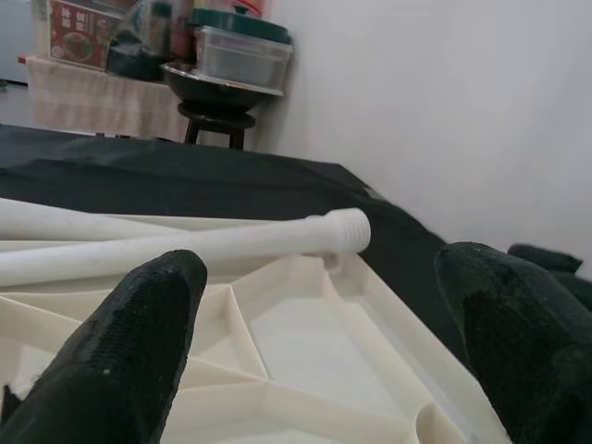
Looking at this photo, would you say the stool carrying lidded containers seen at (232, 64) is nearer to the camera than the surface at (371, 363)? (Y/N) -> N
What's the as-the-crow-flies distance from the surface at (117, 335) to the stool carrying lidded containers seen at (232, 64)? -> The distance is about 1.090 m.
The surface at (371, 363) from the surface at (157, 293), distance? -> Approximately 0.273 m.
The surface at (275, 241) to the surface at (315, 173), how far? -> I get 0.450 m.
I want to know how far the surface at (179, 78) is from the surface at (141, 119). -> Close to 0.307 m.
camera to the surface at (315, 173) longer than camera to the surface at (117, 335)? (Y/N) -> Y
what is distance of the surface at (141, 119) to the camera -> Depth: 1.264 m.
